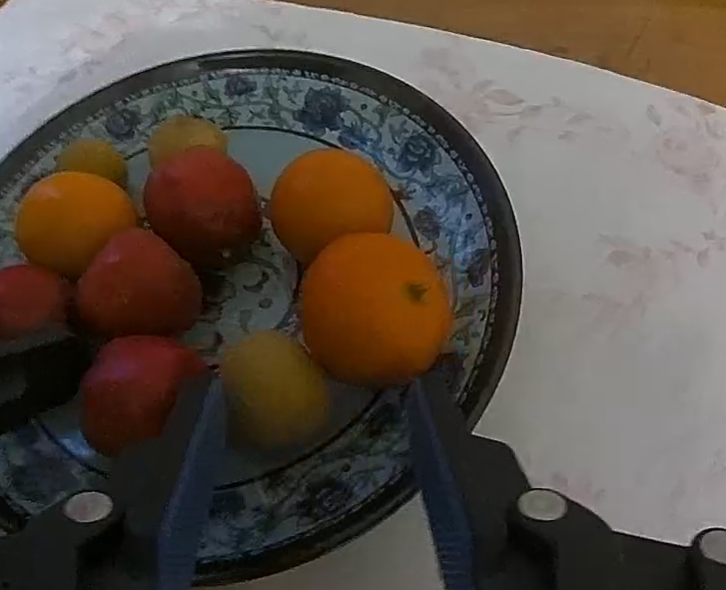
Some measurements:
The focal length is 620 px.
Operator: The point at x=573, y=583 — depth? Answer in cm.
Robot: Roughly 6.9 cm.
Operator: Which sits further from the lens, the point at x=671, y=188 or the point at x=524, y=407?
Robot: The point at x=671, y=188.
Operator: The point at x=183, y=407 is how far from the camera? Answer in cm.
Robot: Roughly 10.6 cm.
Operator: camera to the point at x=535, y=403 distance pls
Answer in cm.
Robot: Roughly 15.3 cm.
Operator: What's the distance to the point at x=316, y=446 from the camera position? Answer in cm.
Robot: Roughly 14.3 cm.
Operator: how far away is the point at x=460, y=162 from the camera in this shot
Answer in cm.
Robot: Roughly 17.5 cm.
